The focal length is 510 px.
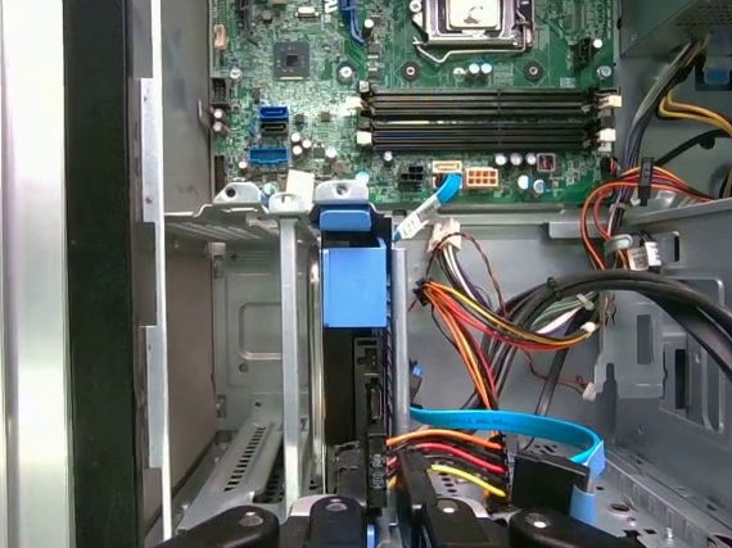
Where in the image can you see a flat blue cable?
(504, 426)

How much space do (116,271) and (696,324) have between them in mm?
231

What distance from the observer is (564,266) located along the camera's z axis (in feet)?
1.079

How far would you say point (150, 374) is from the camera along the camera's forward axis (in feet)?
0.511

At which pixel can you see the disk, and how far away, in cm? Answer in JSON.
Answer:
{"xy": [356, 349], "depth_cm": 17.3}

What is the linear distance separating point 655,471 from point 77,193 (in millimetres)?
307

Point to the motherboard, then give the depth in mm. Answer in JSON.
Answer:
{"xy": [452, 78], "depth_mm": 314}

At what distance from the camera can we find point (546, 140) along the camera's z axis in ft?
1.018

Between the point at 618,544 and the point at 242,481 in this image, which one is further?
the point at 242,481

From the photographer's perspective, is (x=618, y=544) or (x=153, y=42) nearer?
(x=618, y=544)

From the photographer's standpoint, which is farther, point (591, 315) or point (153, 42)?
point (591, 315)

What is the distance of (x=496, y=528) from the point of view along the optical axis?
10.8 centimetres

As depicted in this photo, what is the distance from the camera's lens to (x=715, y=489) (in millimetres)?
240

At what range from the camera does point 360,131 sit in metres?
0.294

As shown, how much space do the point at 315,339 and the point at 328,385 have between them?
0.054 ft

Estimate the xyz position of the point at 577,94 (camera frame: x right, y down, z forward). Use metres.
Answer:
(0.128, -0.109, 0.310)

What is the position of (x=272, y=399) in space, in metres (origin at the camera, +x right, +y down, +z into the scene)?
(-0.059, 0.080, 0.320)

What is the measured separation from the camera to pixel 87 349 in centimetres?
14.8

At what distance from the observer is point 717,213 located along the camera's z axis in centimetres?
23.2

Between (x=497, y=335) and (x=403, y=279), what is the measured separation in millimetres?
92
